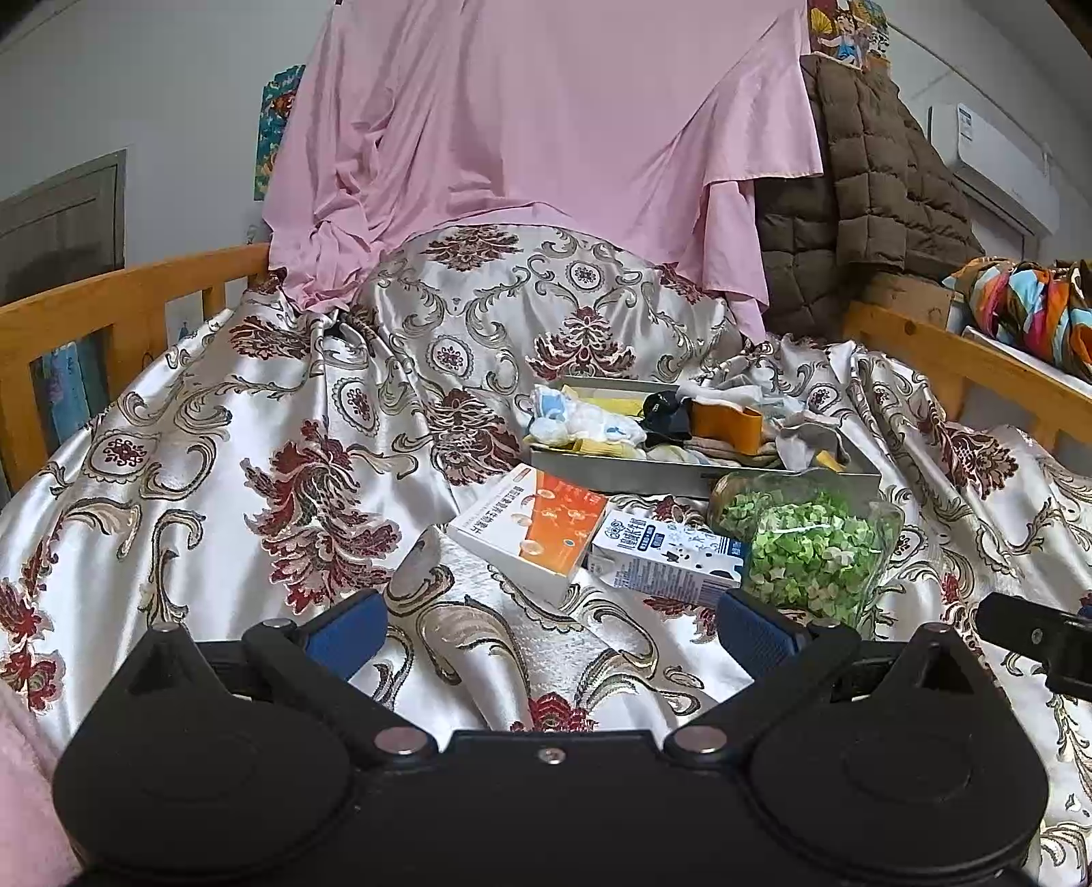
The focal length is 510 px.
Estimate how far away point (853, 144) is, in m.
0.659
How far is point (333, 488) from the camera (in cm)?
33.2
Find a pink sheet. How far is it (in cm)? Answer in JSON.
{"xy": [623, 121], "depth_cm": 96.6}
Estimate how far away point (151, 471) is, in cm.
23.6
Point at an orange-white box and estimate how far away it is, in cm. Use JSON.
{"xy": [532, 528], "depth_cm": 30.5}
